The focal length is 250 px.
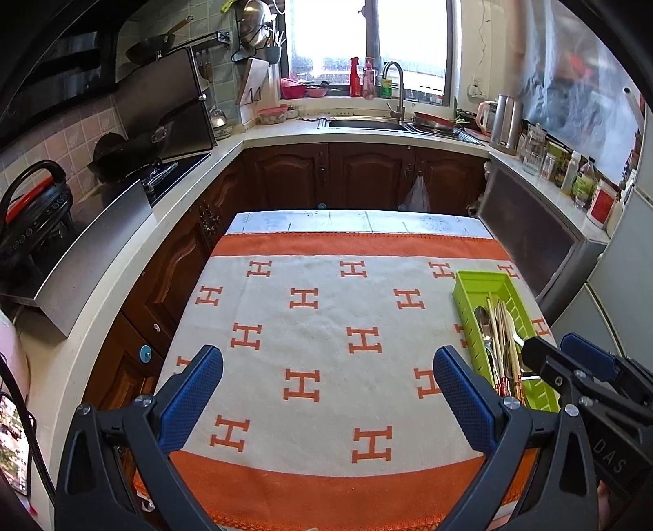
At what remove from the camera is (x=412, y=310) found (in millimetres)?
387

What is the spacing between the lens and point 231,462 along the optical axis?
0.226 metres

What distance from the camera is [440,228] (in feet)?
1.849

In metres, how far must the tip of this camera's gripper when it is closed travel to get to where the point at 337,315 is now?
0.257

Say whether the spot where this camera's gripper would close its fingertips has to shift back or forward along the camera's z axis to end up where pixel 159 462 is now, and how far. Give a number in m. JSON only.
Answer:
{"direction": "back", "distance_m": 0.090}

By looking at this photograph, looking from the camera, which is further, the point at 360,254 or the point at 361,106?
the point at 361,106

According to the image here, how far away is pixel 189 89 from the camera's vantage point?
597 millimetres

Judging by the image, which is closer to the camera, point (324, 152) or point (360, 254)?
point (360, 254)

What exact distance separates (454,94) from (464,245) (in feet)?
4.409

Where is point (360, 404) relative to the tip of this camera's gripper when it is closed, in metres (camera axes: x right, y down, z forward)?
(0.045, 0.124, 0.154)

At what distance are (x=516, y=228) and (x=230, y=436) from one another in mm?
1063

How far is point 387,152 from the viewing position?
0.917m

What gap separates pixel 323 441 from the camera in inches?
9.91

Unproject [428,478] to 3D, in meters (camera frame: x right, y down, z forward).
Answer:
(0.121, 0.236, 0.205)

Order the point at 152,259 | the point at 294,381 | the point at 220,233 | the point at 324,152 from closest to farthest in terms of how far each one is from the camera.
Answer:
the point at 294,381
the point at 152,259
the point at 220,233
the point at 324,152

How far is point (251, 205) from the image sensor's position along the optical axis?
3.542 feet

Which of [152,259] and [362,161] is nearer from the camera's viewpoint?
[152,259]

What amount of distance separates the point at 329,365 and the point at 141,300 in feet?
1.261

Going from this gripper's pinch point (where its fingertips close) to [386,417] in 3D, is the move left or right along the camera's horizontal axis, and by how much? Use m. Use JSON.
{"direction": "right", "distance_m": 0.076}

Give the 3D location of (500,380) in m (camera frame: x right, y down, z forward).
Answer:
(0.243, 0.143, 0.264)

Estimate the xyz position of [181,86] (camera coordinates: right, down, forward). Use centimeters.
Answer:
(-49.3, -65.6, 56.5)

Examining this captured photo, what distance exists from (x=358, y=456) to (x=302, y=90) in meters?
1.623

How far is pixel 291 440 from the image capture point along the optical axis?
0.252 m

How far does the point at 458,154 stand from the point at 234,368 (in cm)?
112.4

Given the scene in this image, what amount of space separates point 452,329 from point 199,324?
41.0 cm

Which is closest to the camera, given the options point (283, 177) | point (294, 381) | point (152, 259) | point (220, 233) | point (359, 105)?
point (294, 381)

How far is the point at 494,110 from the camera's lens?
2.843 feet
